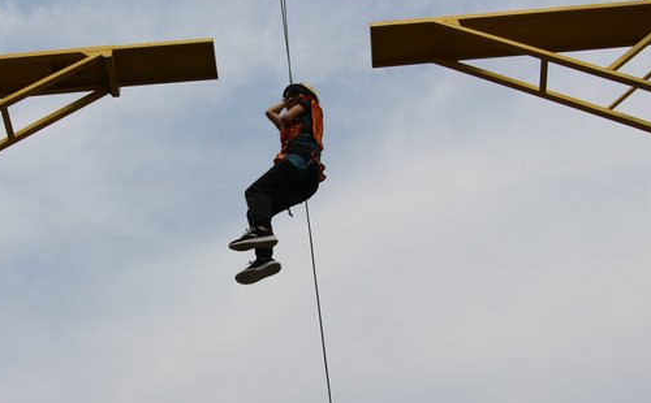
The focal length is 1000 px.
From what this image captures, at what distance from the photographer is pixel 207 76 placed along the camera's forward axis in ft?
23.1

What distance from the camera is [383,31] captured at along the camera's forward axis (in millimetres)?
6832

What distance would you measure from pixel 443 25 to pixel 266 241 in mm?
1919

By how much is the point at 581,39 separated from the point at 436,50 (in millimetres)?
1081

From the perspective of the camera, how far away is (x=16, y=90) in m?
7.10

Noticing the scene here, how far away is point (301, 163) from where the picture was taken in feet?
22.7

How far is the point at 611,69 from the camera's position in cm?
639

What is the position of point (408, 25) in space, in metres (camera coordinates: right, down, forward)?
(0.56, -1.20, 6.83)

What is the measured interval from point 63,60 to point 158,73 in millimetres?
664

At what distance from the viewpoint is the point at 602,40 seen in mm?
7292

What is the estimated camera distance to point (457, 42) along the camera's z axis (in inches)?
273

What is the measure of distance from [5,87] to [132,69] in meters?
0.95

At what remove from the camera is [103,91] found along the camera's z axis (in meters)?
6.94

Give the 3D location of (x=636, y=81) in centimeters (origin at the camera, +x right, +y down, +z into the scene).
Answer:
(189, -74, 622)

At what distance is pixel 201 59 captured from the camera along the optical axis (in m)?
6.91

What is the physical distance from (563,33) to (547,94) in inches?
33.0

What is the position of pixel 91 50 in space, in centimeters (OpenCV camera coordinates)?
(-162, -105, 681)

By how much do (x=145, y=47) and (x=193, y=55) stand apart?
335 mm
